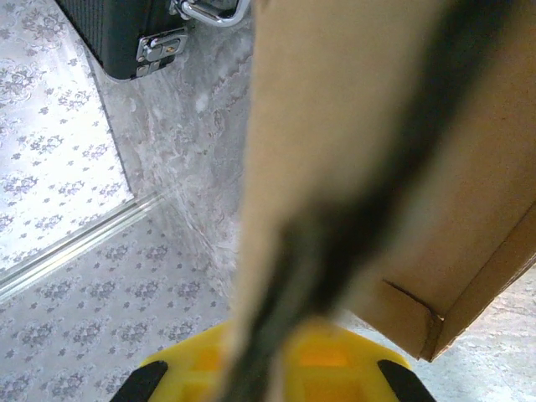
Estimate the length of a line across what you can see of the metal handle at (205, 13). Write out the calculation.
Physical span ≈ 4.1 cm
Edge pixels: (182, 13), (244, 13)
Apparent span = 244 - 182 = 62 px
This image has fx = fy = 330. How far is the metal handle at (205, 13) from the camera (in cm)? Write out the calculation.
Depth = focal length · physical span / apparent span = 330 · 4.1 / 62 = 21.8 cm
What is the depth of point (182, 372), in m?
0.063
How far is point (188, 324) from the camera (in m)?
0.649
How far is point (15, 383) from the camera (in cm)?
55.9
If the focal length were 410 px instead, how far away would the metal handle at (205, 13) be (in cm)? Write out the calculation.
Depth = focal length · physical span / apparent span = 410 · 4.1 / 62 = 27.1 cm
